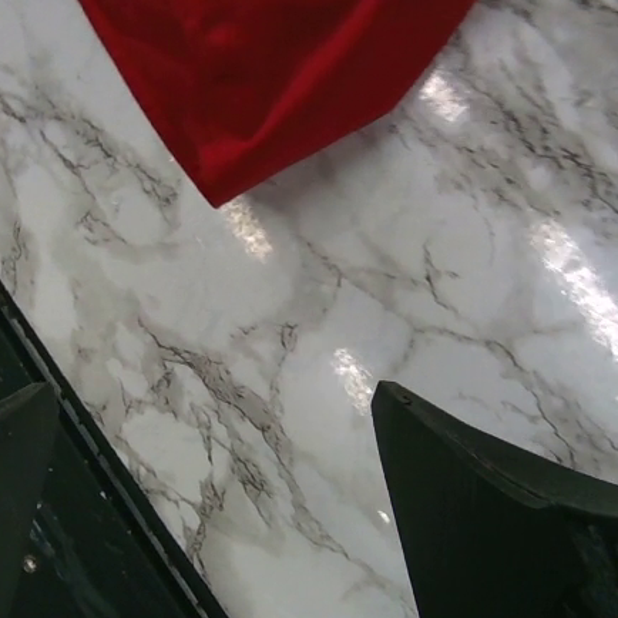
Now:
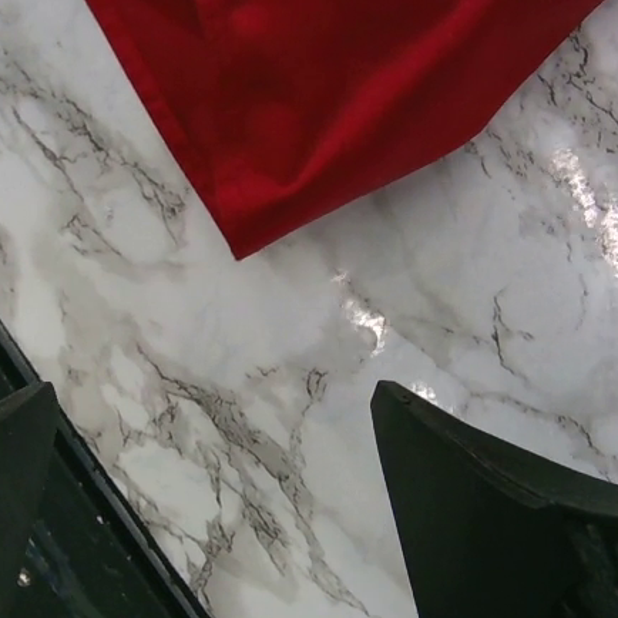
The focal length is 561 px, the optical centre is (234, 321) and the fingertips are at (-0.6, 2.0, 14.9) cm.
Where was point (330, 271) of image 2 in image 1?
[294, 237]
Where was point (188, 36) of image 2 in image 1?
[178, 60]
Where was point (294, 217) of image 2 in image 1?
[257, 172]
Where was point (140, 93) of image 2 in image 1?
[141, 105]
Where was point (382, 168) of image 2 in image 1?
[321, 132]
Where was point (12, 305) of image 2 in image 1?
[31, 295]
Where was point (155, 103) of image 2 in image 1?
[153, 110]
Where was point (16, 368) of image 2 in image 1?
[30, 357]
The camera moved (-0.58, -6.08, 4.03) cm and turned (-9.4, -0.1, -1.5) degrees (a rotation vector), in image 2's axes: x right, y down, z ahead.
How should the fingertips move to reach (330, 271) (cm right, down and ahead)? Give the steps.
Same point in image 1: (294, 237)
Lens distortion: small
Corrected for the turn = (294, 237) rotated by (9.4, 0.1, 1.5) degrees = (301, 141)
Parallax in y = 141 - 271 = -130 px
Pixels from centre = 141 - 321 = -180 px
Depth = (focal length * move down - pixels from centre * move ahead) / parallax = (561 * (-6.08) - (-180) * 4.03) / (-130) = (-3410.88 - (-725.4)) / (-130) = -2685.48 / (-130) = 20.7 cm
Right of the camera = (x - centre x) * depth / focal length = (330 - 234) * 20.7 / 561 = 3.5 cm
Down from the camera = (y - centre y) * depth / focal length = (271 - 321) * 20.7 / 561 = -1.8 cm
From the fingertips = (right, down, depth) - fingertips = (3.5, -1.8, 20.7) - (-0.6, 2.0, 14.9) = (4.1, -3.8, 5.8) cm
Between the fingers? no
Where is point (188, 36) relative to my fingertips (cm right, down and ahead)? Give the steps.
Same point in image 1: (178, 60)
Lens distortion: small
Corrected for the turn = (178, 60) rotated by (9.4, 0.1, 1.5) degrees = (182, -64)
Parallax in y = -64 - 36 = -100 px
Pixels from centre = -64 - 321 = -385 px
Depth = (focal length * move down - pixels from centre * move ahead) / parallax = (561 * (-6.08) - (-385) * 4.03) / (-100) = (-3410.88 - (-1551.55)) / (-100) = -1859.33 / (-100) = 18.6 cm
Right of the camera: about -1.5 cm
Down from the camera: about -9.6 cm
From the fingertips = (right, down, depth) - fingertips = (-1.5, -9.6, 18.6) - (-0.6, 2.0, 14.9) = (-0.9, -11.6, 3.7) cm
Between the fingers? no
